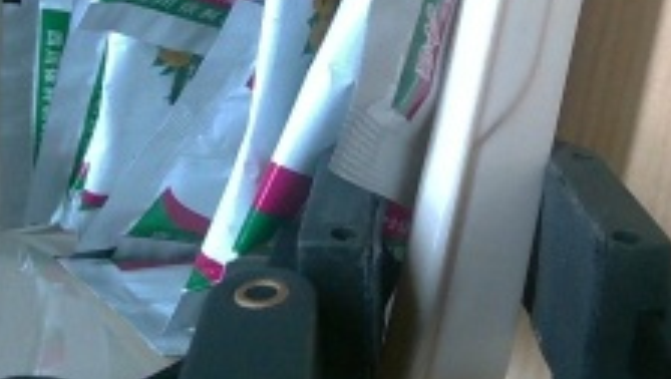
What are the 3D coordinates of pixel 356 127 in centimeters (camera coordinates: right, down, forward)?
(0.3, -0.8, 8.0)

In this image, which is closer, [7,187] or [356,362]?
[356,362]

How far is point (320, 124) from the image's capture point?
8.1 centimetres

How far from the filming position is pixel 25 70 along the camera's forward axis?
17.5cm

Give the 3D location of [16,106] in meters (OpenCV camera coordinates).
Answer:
(-0.082, -0.022, 0.176)

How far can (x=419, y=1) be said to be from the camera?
0.079 meters

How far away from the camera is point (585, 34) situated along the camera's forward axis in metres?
0.144

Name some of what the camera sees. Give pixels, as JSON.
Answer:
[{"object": "sachets", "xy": [275, 37]}]

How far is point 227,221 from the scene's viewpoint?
0.089 m

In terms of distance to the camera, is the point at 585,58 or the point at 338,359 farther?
the point at 585,58

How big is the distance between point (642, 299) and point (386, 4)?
0.045 m

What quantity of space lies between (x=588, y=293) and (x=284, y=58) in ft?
0.156

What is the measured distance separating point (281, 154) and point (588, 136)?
83 mm

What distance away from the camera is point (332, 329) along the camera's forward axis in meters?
0.075

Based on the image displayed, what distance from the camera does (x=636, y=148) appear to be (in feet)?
0.417

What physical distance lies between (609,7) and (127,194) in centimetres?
11.3

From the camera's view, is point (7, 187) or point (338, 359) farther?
point (7, 187)

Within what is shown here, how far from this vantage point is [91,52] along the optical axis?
16.6 cm
